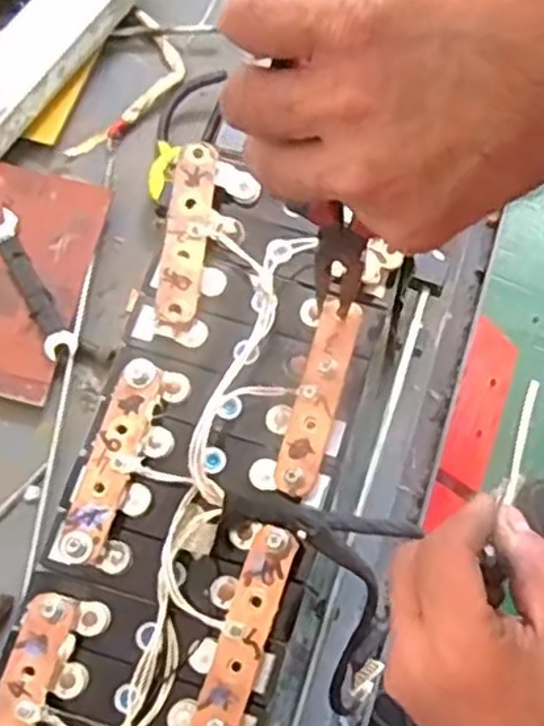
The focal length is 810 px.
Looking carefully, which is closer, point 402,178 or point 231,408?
point 402,178

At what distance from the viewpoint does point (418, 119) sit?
0.245m

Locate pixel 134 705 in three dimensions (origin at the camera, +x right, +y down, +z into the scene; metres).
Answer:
(-0.066, 0.167, 0.395)

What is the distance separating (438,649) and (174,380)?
0.697 ft

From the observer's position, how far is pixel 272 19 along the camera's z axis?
25.4 centimetres

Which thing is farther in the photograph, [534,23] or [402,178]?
[402,178]

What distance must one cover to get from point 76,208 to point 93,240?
34 mm

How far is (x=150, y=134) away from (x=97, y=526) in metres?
0.514

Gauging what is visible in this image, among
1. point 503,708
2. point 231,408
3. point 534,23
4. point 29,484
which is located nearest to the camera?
point 534,23

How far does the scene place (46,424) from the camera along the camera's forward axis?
74.9 centimetres

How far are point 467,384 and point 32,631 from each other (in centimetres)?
110.3

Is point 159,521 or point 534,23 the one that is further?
point 159,521

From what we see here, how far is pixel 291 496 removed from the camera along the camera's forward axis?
0.412 meters

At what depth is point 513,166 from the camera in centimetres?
24.4

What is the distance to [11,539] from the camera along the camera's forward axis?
0.725 metres

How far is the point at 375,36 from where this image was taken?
0.797 ft

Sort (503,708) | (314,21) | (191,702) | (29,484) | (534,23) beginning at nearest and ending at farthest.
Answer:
1. (534,23)
2. (314,21)
3. (503,708)
4. (191,702)
5. (29,484)

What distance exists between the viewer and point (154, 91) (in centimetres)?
83.0

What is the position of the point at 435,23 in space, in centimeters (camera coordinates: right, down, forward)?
(4.7, -9.6, 23.3)

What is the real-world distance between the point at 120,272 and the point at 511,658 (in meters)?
0.595

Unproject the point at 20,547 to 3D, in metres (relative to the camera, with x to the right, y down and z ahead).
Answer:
(-0.215, 0.161, 0.720)

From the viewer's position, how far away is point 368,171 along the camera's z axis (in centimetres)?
25.8

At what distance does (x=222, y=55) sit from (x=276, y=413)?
1.822ft
